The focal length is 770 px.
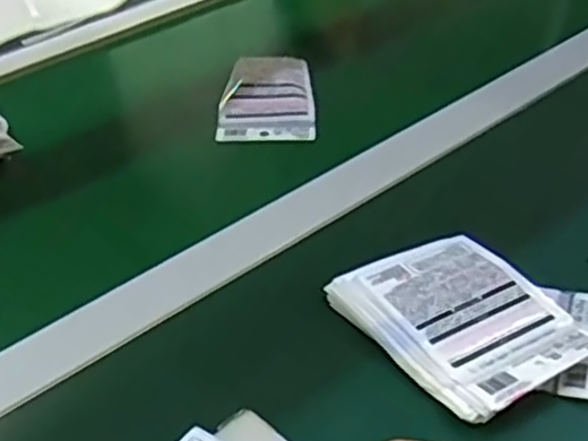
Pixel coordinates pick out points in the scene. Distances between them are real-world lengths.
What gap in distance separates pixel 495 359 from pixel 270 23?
4.960ft

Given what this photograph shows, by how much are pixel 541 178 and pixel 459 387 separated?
28.0cm

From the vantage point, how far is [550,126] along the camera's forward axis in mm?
725

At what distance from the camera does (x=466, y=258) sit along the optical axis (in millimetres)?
570

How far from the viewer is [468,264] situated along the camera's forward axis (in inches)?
22.23

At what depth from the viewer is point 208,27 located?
6.382ft

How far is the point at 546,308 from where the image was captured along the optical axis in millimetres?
534

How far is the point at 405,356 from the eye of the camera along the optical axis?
0.508 m

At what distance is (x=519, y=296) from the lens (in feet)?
1.780

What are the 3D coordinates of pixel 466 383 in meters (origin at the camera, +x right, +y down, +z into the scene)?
(0.105, 0.102, 0.484)

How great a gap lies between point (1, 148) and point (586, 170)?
1.752 feet

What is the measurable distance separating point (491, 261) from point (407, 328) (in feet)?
0.295

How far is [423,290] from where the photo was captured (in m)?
0.545

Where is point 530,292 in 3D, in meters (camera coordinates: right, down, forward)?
(0.160, 0.050, 0.544)

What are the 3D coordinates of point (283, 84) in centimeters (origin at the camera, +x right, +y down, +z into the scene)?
(-1.3, -14.0, 80.6)

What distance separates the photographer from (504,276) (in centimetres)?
55.5
